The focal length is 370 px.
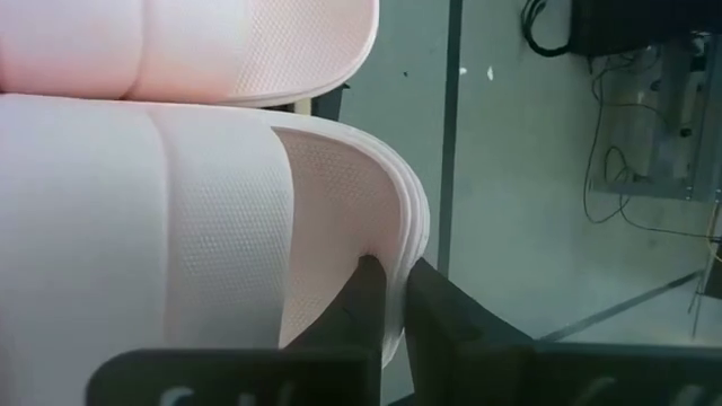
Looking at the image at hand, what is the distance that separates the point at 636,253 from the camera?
2.574 meters

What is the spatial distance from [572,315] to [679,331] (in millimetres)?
1727

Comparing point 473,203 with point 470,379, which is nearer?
point 470,379

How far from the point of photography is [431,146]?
151.1 centimetres

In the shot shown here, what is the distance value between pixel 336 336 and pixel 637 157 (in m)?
2.871

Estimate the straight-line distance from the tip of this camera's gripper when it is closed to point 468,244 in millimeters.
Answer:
1672

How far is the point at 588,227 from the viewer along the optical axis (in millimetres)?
2213

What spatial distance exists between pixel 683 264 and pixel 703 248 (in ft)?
1.382

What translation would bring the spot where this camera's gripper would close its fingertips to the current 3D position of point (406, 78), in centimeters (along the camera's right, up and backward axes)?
(17.3, 50.7, -129.8)

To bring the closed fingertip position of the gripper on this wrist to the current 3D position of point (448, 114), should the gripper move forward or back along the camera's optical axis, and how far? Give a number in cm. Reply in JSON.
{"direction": "forward", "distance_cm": 142.9}

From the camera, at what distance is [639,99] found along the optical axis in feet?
7.569

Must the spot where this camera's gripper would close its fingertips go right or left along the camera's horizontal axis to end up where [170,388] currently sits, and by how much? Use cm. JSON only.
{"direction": "left", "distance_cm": 2.9}

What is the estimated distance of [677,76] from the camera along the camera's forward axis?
6.977 feet

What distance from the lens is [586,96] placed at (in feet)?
6.667

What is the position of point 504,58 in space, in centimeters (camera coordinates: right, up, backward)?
(66.7, 67.4, -166.8)

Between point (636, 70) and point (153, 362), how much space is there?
295.6 centimetres

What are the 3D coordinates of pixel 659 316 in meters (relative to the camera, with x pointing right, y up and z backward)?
(2.383, -0.878, -2.880)

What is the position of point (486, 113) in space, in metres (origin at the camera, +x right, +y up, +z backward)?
(0.578, 0.417, -1.655)

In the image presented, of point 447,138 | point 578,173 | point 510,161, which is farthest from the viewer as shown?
point 578,173

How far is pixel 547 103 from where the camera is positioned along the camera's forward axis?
73.54 inches

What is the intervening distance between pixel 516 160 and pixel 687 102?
4.113 ft

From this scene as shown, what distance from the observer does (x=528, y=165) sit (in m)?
1.851

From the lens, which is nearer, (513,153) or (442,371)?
(442,371)

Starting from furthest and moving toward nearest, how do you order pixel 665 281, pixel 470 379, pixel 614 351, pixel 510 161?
1. pixel 665 281
2. pixel 510 161
3. pixel 470 379
4. pixel 614 351

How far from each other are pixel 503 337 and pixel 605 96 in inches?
101.83

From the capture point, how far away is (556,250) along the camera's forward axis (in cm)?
207.6

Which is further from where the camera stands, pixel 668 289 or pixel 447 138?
pixel 668 289
